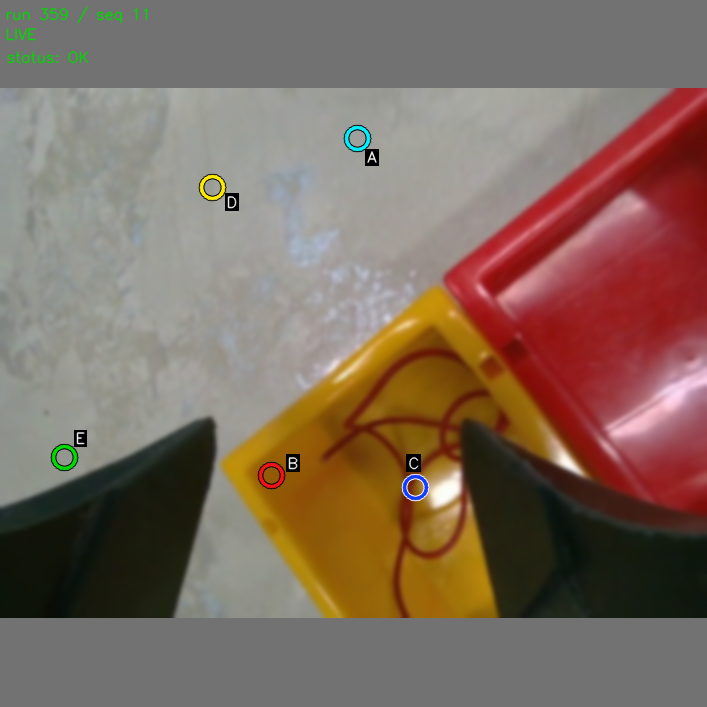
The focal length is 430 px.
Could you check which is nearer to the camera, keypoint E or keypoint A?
keypoint A
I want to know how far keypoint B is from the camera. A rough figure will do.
~0.19 m
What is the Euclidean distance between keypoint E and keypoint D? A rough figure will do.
~0.23 m
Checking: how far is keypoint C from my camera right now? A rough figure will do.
~0.24 m
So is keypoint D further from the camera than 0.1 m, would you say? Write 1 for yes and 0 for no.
1
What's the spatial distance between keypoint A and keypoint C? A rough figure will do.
~0.19 m
